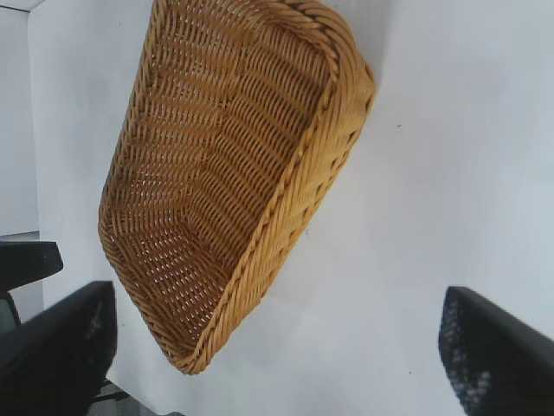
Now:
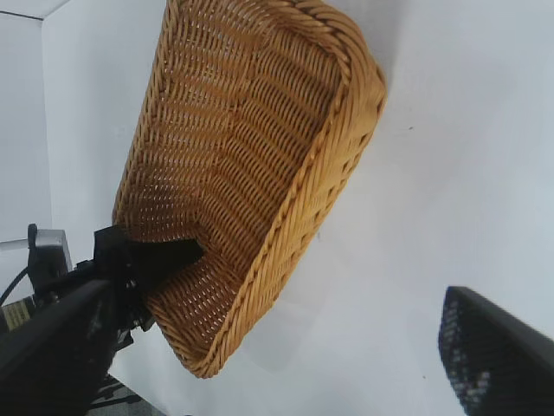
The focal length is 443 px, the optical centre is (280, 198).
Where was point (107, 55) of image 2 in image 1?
[95, 48]
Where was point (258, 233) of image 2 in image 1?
[246, 229]
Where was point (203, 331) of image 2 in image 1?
[191, 328]
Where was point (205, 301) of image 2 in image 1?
[193, 297]
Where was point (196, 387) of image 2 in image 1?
[183, 385]
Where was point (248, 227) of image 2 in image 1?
[237, 223]
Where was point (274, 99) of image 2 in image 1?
[263, 95]
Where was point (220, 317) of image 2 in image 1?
[207, 314]
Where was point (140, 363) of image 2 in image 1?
[127, 360]
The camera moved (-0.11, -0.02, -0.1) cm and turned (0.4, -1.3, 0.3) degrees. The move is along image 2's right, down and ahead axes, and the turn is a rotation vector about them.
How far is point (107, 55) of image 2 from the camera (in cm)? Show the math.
In image 1: (95, 48)
Lens distortion: small
Without the rotation = (95, 48) rotated by (-0.4, 1.3, -0.3) degrees = (106, 54)
Parallax in x = 106 - 107 = -1 px, too small to triangulate
Depth by eye ~ 57.6 cm
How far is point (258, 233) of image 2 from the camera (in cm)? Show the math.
In image 1: (246, 229)
Lens distortion: small
Without the rotation = (246, 229) rotated by (-0.4, 1.3, -0.3) degrees = (256, 232)
Parallax in x = 256 - 258 = -2 px, too small to triangulate
Depth by eye ~ 39.2 cm
